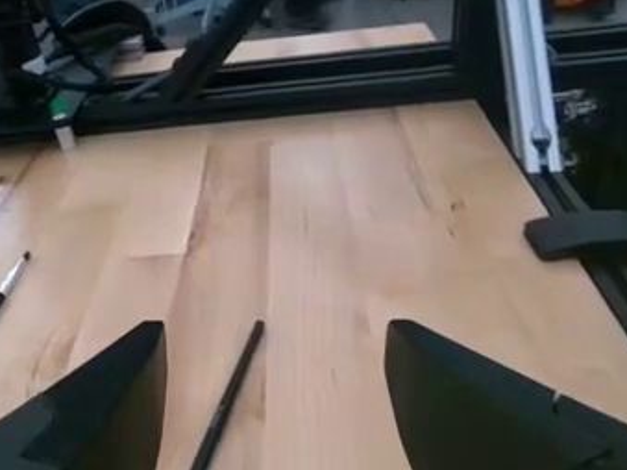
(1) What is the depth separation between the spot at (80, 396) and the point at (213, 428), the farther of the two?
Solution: 6.3 inches.
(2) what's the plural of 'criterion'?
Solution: criteria
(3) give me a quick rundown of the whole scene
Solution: A light wooden tabletop fills most of the view, with a thin dark stick lying between two dark gripper fingers and a pen-like object off to the left. Black and silver metal framing runs along the back and right side, with cables and equipment in the upper left.
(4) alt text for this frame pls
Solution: Wrist-camera view of two dark gripper fingers over a wooden work surface with a thin black stick between them.
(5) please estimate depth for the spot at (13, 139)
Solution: 17.4 inches.
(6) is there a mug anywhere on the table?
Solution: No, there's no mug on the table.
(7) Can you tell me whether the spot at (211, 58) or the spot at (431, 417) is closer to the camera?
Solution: The spot at (431, 417).
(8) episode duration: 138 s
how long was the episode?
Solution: The episode lasted 138 s.
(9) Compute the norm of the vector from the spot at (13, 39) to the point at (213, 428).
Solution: 13.6 inches.
